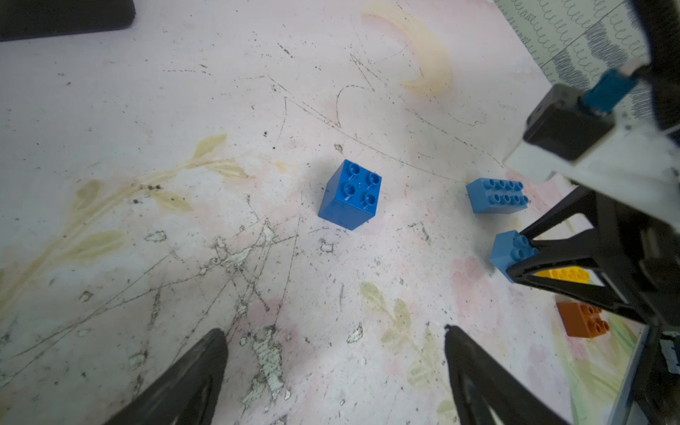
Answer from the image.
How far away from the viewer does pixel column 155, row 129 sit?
16.8 centimeters
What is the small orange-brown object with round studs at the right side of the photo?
It is a toy building brick.
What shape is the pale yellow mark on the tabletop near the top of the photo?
A curved crescent
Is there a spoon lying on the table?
No, there is no spoon on the table.
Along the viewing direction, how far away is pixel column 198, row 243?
15.5 centimeters
